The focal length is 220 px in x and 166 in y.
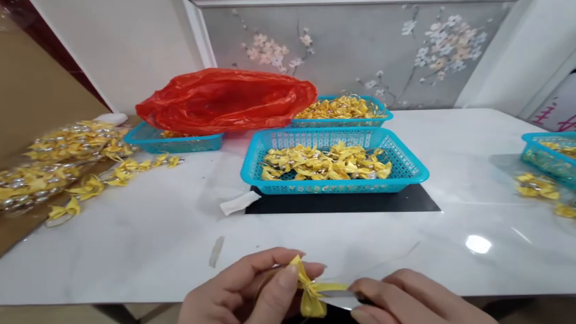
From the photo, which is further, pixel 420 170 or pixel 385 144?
pixel 385 144

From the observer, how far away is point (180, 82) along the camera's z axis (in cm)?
44.7

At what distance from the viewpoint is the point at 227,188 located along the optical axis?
1.301 ft

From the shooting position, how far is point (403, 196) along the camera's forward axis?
36.1 centimetres

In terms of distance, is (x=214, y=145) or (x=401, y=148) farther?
(x=214, y=145)

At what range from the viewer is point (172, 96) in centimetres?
47.7

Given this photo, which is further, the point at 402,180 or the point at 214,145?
the point at 214,145

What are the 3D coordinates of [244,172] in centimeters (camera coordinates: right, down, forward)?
(-6.7, 2.2, 33.9)

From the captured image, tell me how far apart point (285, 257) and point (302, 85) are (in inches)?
17.40

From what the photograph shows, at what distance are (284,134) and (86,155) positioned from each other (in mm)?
411

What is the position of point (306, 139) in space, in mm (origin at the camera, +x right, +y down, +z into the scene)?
(39, -66, 469)

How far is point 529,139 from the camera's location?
407mm

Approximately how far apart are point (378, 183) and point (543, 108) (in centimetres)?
77.3

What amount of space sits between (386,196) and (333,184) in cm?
9.8

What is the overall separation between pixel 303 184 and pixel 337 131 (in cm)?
19.7

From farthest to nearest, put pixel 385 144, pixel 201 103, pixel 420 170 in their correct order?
pixel 201 103, pixel 385 144, pixel 420 170

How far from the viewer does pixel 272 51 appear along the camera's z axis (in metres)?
0.546

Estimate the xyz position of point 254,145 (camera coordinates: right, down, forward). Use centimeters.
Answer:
(-6.3, -4.1, 41.0)

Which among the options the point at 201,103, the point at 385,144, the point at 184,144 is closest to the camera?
the point at 385,144

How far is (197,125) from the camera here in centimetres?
44.9

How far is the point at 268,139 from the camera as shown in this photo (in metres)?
0.469

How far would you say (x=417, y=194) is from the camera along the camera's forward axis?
14.21 inches

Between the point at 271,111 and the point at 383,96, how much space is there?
402 mm
